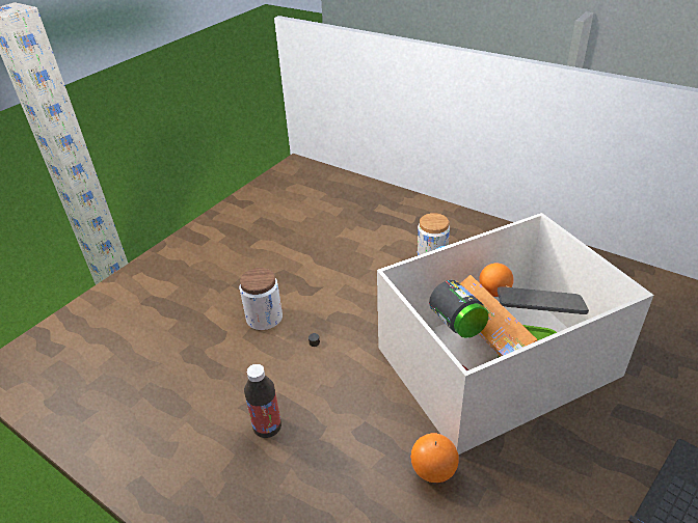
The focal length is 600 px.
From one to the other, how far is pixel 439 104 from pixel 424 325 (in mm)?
756

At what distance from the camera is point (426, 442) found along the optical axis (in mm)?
1021

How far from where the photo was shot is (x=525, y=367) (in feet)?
3.32

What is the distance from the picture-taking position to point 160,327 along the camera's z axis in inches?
54.17

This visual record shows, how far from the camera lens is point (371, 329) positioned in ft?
4.40

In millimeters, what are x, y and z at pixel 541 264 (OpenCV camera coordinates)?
(428, 6, 1328)

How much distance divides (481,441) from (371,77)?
1.02m

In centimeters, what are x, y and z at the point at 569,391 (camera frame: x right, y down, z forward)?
(42.1, 24.8, 113.9)

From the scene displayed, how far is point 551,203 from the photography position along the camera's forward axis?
153.9 cm

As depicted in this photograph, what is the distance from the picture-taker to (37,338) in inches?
53.72

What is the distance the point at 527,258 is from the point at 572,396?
327 mm

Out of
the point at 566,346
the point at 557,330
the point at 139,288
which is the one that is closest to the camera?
the point at 566,346

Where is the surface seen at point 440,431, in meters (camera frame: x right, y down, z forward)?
(0.172, 0.317, 1.113)

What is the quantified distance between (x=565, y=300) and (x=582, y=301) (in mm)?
31

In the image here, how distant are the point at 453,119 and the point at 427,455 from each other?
2.990 ft

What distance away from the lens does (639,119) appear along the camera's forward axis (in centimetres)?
130.0

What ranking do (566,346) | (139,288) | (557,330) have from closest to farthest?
(566,346)
(557,330)
(139,288)

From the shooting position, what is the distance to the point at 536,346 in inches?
38.93

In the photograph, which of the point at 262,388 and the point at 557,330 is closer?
the point at 262,388

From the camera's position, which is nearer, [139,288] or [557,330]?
[557,330]

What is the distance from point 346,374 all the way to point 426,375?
0.21m

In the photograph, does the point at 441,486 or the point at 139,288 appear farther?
the point at 139,288

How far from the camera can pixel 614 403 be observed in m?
1.16
